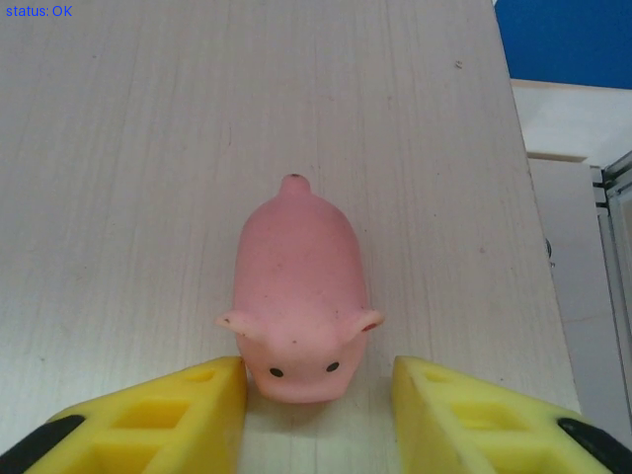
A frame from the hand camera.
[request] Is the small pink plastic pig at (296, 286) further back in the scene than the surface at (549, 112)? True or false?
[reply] false
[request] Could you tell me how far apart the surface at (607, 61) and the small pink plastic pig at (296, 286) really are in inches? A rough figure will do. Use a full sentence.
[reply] Going straight from the surface at (607, 61) to the small pink plastic pig at (296, 286) covers 17 inches.
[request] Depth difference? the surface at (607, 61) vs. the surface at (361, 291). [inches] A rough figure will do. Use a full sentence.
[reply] Measured from the camera, the surface at (607, 61) sits behind the surface at (361, 291) by 11 inches.
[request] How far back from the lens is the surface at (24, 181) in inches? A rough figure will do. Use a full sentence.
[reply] In camera coordinates, the surface at (24, 181) has a depth of 5 inches.
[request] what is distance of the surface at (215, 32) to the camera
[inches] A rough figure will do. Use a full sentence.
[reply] As far as I can tell, the surface at (215, 32) is 5 inches from the camera.
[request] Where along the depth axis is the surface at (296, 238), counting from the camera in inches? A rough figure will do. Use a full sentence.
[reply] The camera is separated from the surface at (296, 238) by 3 inches.
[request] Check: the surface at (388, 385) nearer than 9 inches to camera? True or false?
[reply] true
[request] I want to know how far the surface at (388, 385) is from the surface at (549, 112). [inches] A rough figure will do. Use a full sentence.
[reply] The estimated distance from the surface at (549, 112) to the surface at (388, 385) is 18 inches.
